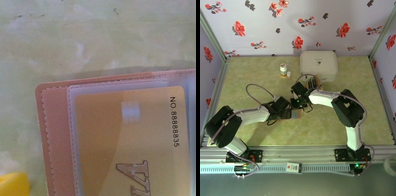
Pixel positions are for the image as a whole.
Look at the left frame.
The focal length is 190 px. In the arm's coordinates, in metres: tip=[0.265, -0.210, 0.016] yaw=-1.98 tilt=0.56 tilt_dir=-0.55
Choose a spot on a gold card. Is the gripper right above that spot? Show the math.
Gold card: at (127, 156)
Spot straight below the gripper: (119, 170)
Error right in the picture: about 0.003 m
Error up in the picture: about 0.008 m
Picture right, in the arm's axes = (cos(yaw), sin(yaw)) = (cos(-1.98), sin(-1.98)) = (-0.398, -0.917)
Picture up, in the arm's axes = (-sin(yaw), cos(yaw)) = (0.917, -0.398)
Move = error right * picture right + error up * picture up = 0.003 * (-0.398, -0.917) + 0.008 * (0.917, -0.398) = (0.006, -0.006) m
Goal = tip + move = (0.265, -0.210) + (0.006, -0.006) = (0.271, -0.216) m
Length of the move = sqrt(0.006^2 + (-0.006)^2) = 0.008 m
Lined up (within 0.02 m)? 0.008 < 0.02, so yes
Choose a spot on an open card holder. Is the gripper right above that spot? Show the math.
Open card holder: at (54, 156)
Spot straight below the gripper: (119, 170)
Error right in the picture: about -0.034 m
Error up in the picture: about 0.007 m
Picture right, in the arm's axes = (cos(yaw), sin(yaw)) = (cos(-1.98), sin(-1.98)) = (-0.398, -0.917)
Picture up, in the arm's axes = (-sin(yaw), cos(yaw)) = (0.917, -0.398)
Move = error right * picture right + error up * picture up = -0.034 * (-0.398, -0.917) + 0.007 * (0.917, -0.398) = (0.020, 0.028) m
Goal = tip + move = (0.265, -0.210) + (0.020, 0.028) = (0.285, -0.182) m
Length of the move = sqrt(0.020^2 + 0.028^2) = 0.034 m
Lined up (within 0.02 m)? 0.034 >= 0.02, so no
